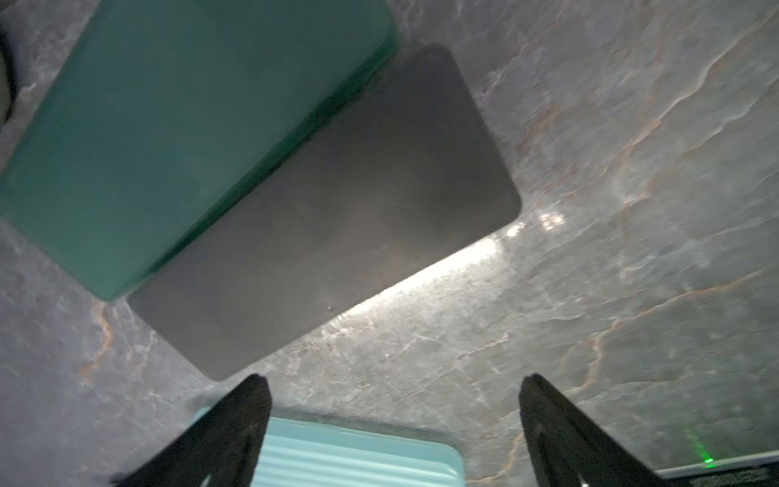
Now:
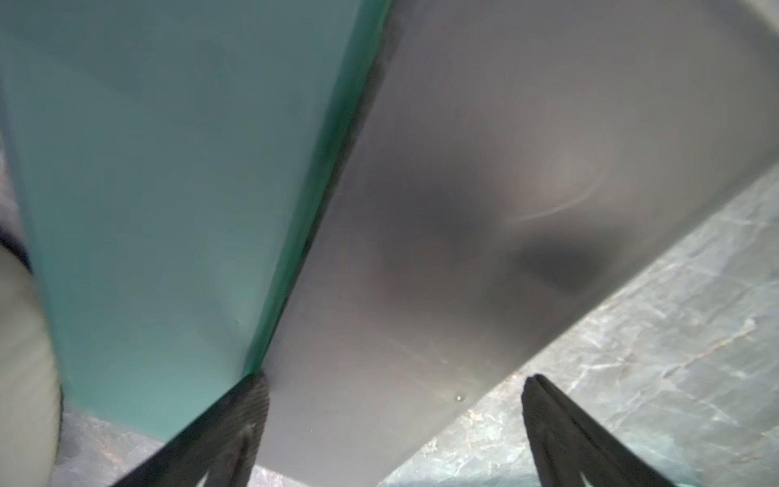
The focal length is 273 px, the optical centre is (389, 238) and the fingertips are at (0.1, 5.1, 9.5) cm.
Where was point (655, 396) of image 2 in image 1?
[450, 371]
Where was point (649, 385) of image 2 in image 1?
[448, 362]
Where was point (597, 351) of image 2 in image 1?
[426, 326]
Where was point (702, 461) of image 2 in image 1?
[465, 432]
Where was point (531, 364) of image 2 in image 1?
[385, 322]
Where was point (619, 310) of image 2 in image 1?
[444, 301]
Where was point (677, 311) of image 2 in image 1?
[473, 314]
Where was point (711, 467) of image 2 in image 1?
[469, 438]
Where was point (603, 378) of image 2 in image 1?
[424, 348]
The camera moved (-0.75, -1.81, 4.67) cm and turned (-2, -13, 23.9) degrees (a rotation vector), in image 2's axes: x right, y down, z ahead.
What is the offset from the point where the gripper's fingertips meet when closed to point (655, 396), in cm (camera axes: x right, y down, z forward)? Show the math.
Match in image 1: (450, 371)
Lens distortion: small, but non-square pixels can throw off triangulation
Estimated depth ≈ 11.4 cm
Right of the camera ≈ 11.1 cm
Down from the camera ≈ 6.2 cm
Offset = (right, down, depth) − fingertips = (11.1, 6.2, 11.4) − (0.1, 5.1, 9.5) = (11.0, 1.1, 1.9) cm
Would the fingertips close on that exact spot? no
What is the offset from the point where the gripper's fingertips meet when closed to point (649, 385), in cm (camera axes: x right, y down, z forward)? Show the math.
Match in image 1: (448, 362)
Lens distortion: small
Corrected for the turn = (448, 362) rotated by (2, 13, -23.9) degrees = (563, 312)
Parallax in x = 563 − 649 = -86 px
Pixels from centre = 563 − 389 = 174 px
Depth = (focal length × move right − pixels from centre × move ahead) / parallax = (273 × (-0.75) − 174 × 4.67) / (-86) = (-204.75 − 812.58) / (-86) = -1017.33 / (-86) = 11.8 cm
Right of the camera ≈ 11.2 cm
Down from the camera ≈ 5.9 cm
Offset = (right, down, depth) − fingertips = (11.2, 5.9, 11.8) − (0.1, 5.1, 9.5) = (11.1, 0.8, 2.3) cm
Would the fingertips close on that exact spot? no
